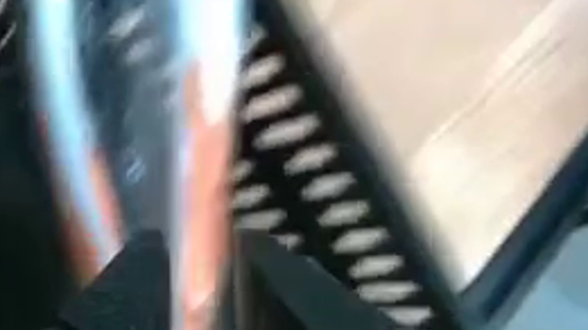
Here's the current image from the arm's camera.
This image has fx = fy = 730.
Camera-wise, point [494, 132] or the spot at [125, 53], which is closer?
Between point [494, 132] and the spot at [125, 53], the one closer to the camera is the spot at [125, 53].
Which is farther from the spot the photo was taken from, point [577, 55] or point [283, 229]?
Of point [577, 55] and point [283, 229], the one farther from the camera is point [577, 55].
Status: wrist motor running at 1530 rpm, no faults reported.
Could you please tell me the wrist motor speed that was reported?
1530 rpm
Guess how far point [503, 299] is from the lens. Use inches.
The camera's distance to point [503, 299] comes out to 9.9 in.
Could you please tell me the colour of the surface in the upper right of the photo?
Light beige
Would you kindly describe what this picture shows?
This is a blurry close-up of shiny orange and pale blue strips in front of a dark panel with rows of slots, with a light surface to the right and dark gripper fingers at the bottom.
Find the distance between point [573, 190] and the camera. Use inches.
Point [573, 190] has a depth from the camera of 10.8 in.
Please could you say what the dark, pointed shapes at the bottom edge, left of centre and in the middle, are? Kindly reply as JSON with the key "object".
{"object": "gripper fingers"}
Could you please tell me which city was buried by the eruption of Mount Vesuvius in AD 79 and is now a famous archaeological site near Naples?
The city was Pompeii.
